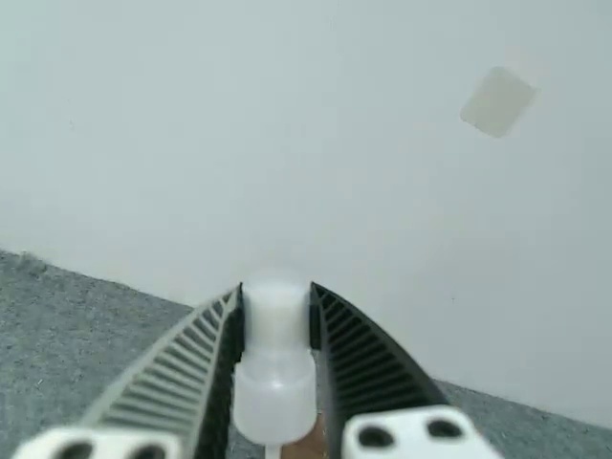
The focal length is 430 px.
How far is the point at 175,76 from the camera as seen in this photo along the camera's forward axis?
1.542ft

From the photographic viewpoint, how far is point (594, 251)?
573 millimetres

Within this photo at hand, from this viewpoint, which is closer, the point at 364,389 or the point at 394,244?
the point at 364,389

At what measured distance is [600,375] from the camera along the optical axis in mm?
677

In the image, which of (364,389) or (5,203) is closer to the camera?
(364,389)

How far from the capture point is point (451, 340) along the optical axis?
0.637m

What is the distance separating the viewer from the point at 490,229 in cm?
55.4

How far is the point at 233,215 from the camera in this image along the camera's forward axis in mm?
541

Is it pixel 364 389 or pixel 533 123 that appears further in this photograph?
pixel 533 123

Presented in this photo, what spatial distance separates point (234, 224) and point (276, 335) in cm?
42.8

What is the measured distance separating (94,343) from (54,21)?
343 millimetres

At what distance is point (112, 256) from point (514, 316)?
559 mm

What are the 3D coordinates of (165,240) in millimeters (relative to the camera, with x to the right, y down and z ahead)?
(-179, 11, 553)

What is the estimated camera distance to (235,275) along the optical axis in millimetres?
580

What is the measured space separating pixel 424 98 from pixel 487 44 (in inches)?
3.20

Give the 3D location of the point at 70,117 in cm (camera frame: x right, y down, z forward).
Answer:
(-26.2, -12.8, 48.3)

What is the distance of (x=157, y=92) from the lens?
47.6 centimetres

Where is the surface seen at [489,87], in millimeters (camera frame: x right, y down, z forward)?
(203, -160, 479)

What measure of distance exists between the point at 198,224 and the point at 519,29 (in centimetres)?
42.2

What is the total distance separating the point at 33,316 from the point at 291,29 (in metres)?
0.421

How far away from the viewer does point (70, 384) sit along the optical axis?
42.5cm
